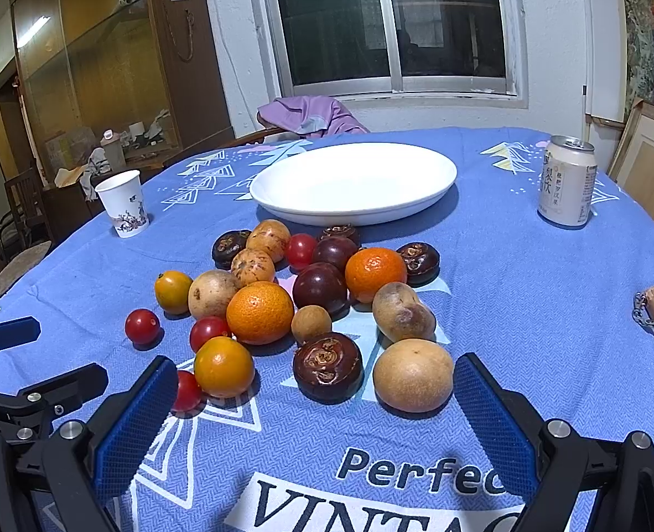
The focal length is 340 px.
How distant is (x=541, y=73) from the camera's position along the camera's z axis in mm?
1058

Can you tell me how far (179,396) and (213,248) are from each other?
0.178m

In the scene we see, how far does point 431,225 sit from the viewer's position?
346mm

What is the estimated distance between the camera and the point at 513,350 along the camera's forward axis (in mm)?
198

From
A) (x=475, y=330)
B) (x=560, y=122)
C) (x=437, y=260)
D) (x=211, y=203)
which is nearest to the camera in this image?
(x=475, y=330)

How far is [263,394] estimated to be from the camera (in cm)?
20.1

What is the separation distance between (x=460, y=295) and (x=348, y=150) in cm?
33.9

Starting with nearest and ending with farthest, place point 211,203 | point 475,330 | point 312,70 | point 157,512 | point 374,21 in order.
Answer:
1. point 157,512
2. point 475,330
3. point 211,203
4. point 374,21
5. point 312,70

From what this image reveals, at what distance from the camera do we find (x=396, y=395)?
6.59 inches

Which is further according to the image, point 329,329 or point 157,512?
point 329,329

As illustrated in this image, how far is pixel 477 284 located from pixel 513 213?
148 mm

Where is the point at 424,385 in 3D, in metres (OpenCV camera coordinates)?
(0.050, 0.062, 0.163)

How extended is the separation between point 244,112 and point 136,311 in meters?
1.514

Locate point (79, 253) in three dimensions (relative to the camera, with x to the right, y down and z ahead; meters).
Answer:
(-0.367, -0.018, 0.409)

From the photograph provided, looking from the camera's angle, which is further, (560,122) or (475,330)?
(560,122)

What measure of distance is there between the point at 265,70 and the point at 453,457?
5.366ft

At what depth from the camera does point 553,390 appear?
164mm

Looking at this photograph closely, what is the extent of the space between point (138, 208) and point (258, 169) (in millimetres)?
235

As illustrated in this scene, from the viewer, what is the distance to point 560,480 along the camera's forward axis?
48mm

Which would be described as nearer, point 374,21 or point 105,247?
point 105,247

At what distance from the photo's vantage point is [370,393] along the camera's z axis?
193 millimetres

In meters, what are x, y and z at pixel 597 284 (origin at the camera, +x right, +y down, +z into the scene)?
(0.236, 0.017, 0.227)

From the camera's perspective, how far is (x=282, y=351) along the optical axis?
0.232 metres
